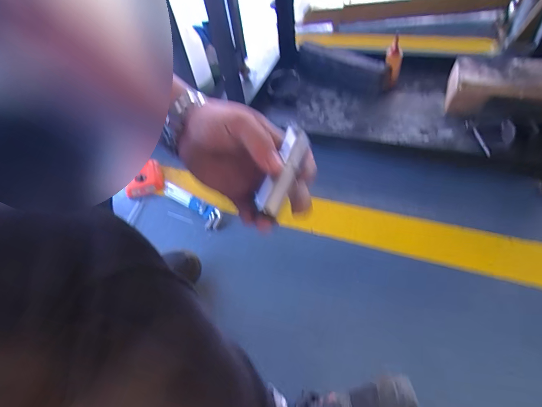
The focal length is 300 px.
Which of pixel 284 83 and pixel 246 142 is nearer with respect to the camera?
pixel 246 142

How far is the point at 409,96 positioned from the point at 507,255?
515 mm

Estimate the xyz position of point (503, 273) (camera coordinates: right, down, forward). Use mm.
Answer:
(470, 140, 604)

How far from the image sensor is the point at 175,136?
0.958 feet

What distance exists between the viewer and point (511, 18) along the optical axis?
1133mm

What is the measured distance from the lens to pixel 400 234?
2.271 ft

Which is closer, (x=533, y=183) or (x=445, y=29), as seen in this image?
(x=533, y=183)

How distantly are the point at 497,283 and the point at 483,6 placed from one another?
115.2cm

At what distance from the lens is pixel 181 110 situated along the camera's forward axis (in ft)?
0.942

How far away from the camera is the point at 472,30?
126.5 centimetres

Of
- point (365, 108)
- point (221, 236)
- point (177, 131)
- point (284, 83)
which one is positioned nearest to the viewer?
point (177, 131)

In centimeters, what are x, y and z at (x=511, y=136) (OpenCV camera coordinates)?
(55.4, -15.3, 68.9)

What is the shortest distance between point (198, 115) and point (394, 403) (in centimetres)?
36.6

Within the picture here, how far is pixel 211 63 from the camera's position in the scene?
1038mm

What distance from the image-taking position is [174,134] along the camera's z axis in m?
0.291

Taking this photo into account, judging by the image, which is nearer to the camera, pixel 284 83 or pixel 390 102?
pixel 390 102

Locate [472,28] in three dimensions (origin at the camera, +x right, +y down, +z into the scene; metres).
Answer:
(0.849, -0.734, 1.257)

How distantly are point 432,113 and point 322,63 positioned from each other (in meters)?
0.428

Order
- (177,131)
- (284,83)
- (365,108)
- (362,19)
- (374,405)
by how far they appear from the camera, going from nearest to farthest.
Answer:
(177,131), (374,405), (365,108), (284,83), (362,19)

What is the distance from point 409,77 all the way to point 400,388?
0.843m

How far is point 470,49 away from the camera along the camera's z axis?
109.1 centimetres

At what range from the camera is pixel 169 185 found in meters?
0.866

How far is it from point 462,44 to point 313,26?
2.177 ft
